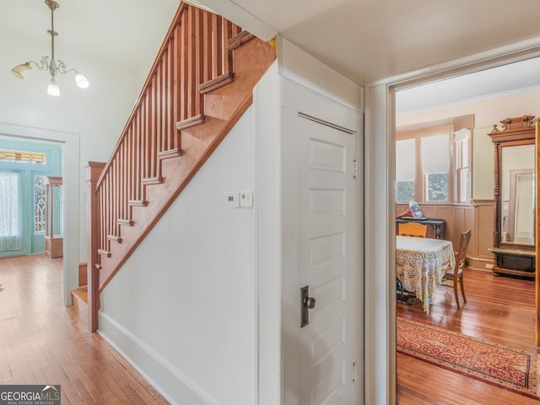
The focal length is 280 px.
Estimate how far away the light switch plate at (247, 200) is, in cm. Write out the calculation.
Endpoints: (246, 190), (246, 208)
Real size ≈ 8.7 cm
Size in the image = 208 - 190 = 18 px
Depth = focal length × real size / size in the image = 280 × 8.7 / 18 = 135.3 cm
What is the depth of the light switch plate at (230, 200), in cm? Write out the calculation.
Endpoints: (231, 191), (231, 208)
Real size ≈ 8.4 cm
Size in the image = 208 - 191 = 17 px
Depth = focal length × real size / size in the image = 280 × 8.4 / 17 = 138.4 cm
